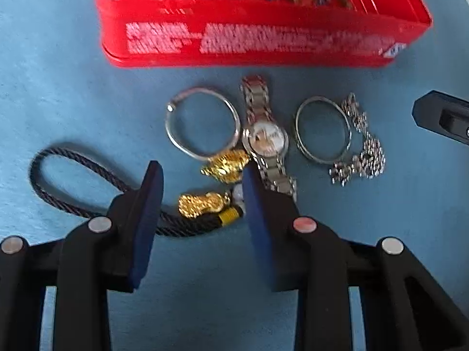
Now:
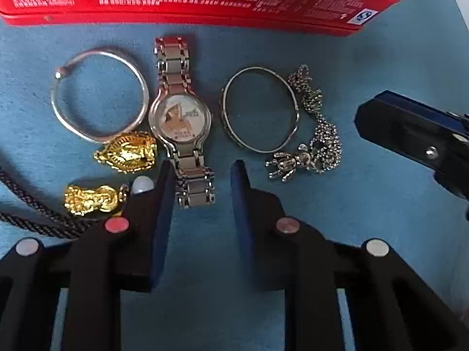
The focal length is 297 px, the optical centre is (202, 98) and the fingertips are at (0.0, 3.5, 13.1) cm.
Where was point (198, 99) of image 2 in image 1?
[277, 124]
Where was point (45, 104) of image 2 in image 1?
[158, 131]
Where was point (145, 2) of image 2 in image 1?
[235, 50]
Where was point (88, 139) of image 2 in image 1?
[196, 157]
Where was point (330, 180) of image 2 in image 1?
[377, 184]
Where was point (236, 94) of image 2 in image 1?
[304, 119]
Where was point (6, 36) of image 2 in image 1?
[116, 75]
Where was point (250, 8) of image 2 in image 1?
[311, 52]
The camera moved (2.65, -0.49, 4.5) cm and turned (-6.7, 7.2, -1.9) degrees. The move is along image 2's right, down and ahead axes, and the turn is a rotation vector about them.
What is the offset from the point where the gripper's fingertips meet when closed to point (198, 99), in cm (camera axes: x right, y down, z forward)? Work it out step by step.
Match in image 1: (277, 124)
Lens distortion: small
Without the rotation = (277, 124) rotated by (6.7, -7.2, 1.9) degrees = (238, 91)
Shift in x = 238 - 198 = 40 px
Pixels from centre = 238 - 202 = 36 px
Depth = (focal length × move right - pixels from centre × move ahead) / shift = (297 × 2.65 - 36 × 4.5) / 40 = (787.05 - 162) / 40 = 625.05 / 40 = 15.6 cm
Right of the camera = (x - centre x) × depth / focal length = (198 - 202) × 15.6 / 297 = -0.2 cm
Down from the camera = (y - centre y) × depth / focal length = (99 - 98) × 15.6 / 297 = 0.1 cm
From the fingertips = (right, down, depth) - fingertips = (-0.2, 0.1, 15.6) - (0.0, 3.5, 13.1) = (-0.2, -3.4, 2.5) cm
Between the fingers? no
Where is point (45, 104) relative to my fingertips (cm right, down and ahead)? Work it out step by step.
Match in image 1: (158, 131)
Lens distortion: too large to triangulate
Depth ≈ 12.8 cm
Right of the camera ≈ -7.6 cm
Down from the camera ≈ 0.3 cm
From the fingertips = (right, down, depth) - fingertips = (-7.6, 0.3, 12.8) - (0.0, 3.5, 13.1) = (-7.6, -3.2, -0.3) cm
Between the fingers? no
